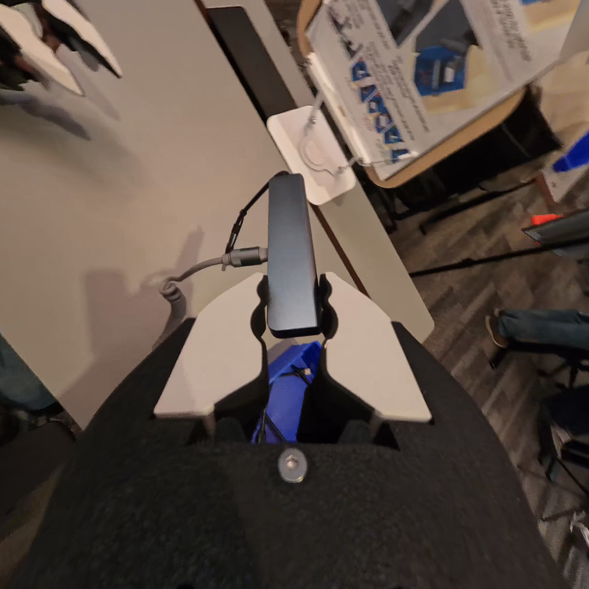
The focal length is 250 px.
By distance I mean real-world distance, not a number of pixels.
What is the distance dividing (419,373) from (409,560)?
0.143 ft

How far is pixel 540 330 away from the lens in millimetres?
1737

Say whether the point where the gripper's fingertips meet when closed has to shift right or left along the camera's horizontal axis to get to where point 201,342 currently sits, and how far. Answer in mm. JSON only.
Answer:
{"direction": "left", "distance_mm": 31}

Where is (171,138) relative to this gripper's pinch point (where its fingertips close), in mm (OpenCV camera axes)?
(-237, -290, 332)

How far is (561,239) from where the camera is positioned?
32.97 inches

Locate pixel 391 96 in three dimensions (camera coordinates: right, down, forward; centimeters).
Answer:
(15.5, -31.7, 39.6)

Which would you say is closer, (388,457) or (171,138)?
(388,457)

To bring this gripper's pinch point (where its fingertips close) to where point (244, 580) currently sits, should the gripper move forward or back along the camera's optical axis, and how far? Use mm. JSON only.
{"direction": "back", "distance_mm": 107}

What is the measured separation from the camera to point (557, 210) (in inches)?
112.44

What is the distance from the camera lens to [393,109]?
15.88 inches

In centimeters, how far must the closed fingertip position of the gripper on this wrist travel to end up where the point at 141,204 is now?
43.3

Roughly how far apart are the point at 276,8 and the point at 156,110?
176.5 cm

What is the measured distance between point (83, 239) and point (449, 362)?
2.153 metres

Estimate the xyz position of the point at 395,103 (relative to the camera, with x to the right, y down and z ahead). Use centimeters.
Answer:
(16.2, -30.8, 39.8)

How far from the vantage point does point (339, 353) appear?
0.080 metres

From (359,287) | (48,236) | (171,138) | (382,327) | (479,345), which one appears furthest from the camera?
(479,345)

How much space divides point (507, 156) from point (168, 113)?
0.951 m

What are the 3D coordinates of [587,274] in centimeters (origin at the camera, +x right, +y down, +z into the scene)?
(357.9, -24.9, 301.8)

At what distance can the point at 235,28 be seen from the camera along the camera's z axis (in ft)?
1.825

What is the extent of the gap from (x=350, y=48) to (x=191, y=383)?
21.53 inches

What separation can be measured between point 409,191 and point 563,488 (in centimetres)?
316.0

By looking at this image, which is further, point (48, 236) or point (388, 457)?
point (48, 236)

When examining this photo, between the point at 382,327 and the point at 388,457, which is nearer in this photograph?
the point at 388,457

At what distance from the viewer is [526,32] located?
0.923 feet

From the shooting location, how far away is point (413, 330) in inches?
27.31

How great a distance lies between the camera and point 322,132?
621mm

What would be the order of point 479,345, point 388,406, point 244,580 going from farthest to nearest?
point 479,345 → point 388,406 → point 244,580
